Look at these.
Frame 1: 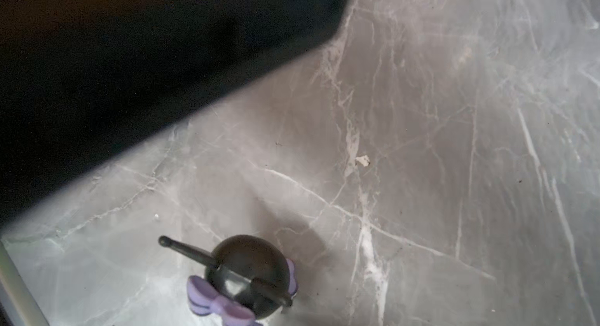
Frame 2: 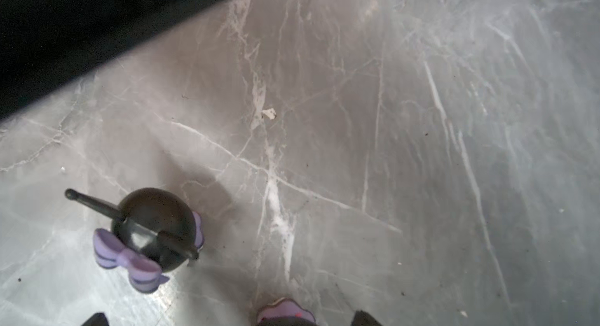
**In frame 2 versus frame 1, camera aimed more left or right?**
right

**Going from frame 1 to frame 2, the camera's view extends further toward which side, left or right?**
right

